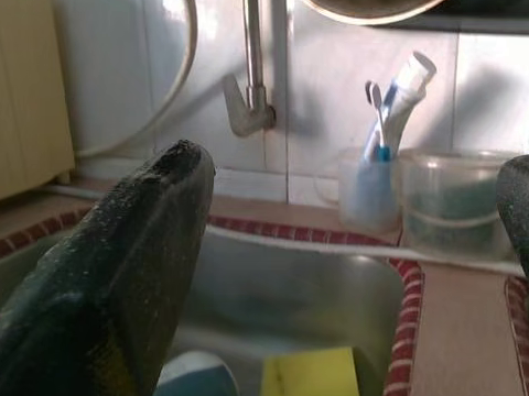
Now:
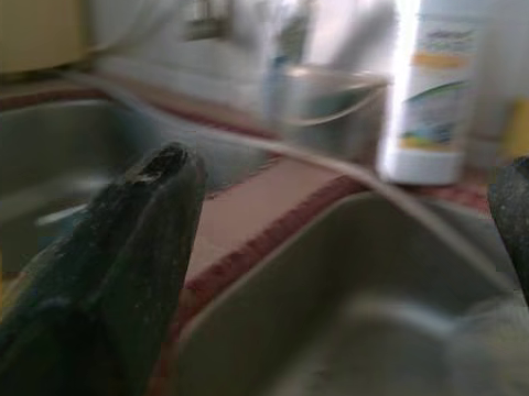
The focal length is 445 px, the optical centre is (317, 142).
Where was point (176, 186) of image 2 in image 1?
on the gripper
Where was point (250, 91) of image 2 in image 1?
[317, 185]
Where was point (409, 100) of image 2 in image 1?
out of view
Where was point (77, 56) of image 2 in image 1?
[70, 165]
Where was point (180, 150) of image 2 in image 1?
on the gripper
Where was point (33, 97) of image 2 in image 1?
[34, 230]
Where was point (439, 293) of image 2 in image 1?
out of view
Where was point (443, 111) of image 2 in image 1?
out of view
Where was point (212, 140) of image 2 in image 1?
[300, 253]
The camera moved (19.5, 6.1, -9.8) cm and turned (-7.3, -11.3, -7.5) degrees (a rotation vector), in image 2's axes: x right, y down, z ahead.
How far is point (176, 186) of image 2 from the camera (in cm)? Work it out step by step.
In image 1: it moves with the camera, so can't triangulate
Depth by eye ≈ 7.9 cm
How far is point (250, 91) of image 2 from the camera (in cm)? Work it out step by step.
In image 1: (317, 185)
Lens distortion: small
Without the rotation = (317, 185) rotated by (7.3, 11.3, 7.5) degrees = (404, 134)
Disparity in x = 404 − 250 = 154 px
Pixels from centre = 404 − 317 = 87 px
Depth = (focal length × move right − pixels from centre × move ahead) / disparity = (445 × 19.5 − 87 × (-9.8)) / 154 = (8677.5 − (-852.6)) / 154 = 9530.1 / 154 = 61.9 cm
